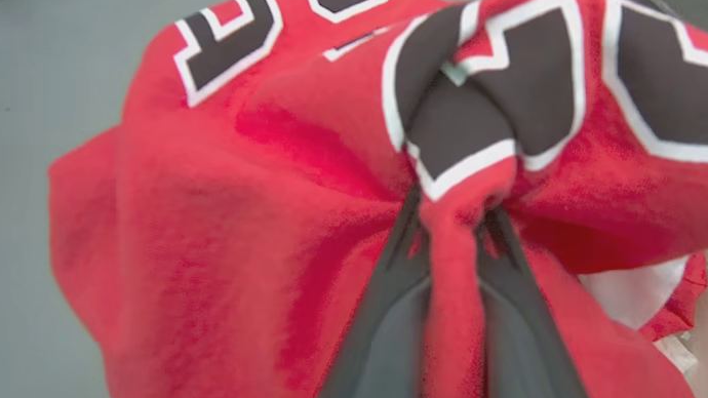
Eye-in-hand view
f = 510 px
**How far away from the viewer does point (704, 222) sit in inches?**
3.2 inches

**Report the depth value at point (22, 214). [inches]**
18.1 inches

**Which lies at the greater depth: point (61, 147) or point (436, 389)?**
point (61, 147)

**What is the distance between the camera and point (96, 24) in inches?**
21.2 inches

**From point (96, 24), how far is point (61, 147) in inches?**
5.6 inches

**Please report the distance between the lens and point (462, 363). [inches]**
2.8 inches

**Find the real distance, not the image one, between point (704, 222) and point (462, 363). [inches]**
2.1 inches

